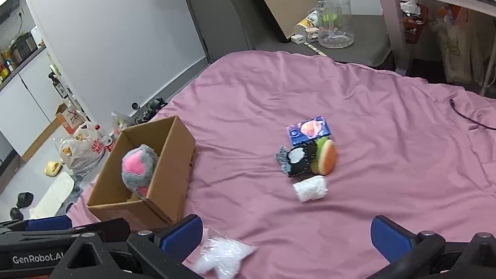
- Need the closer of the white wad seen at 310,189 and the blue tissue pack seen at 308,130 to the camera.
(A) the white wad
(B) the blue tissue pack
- A
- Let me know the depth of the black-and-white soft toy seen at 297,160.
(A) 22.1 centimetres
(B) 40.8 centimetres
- B
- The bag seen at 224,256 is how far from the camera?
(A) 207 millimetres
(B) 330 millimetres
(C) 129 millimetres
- B
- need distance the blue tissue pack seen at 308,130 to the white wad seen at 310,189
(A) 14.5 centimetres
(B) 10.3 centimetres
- A
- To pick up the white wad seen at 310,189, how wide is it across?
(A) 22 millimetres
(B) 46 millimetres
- B
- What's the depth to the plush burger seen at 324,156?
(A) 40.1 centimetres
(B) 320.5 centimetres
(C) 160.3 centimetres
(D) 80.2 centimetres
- A
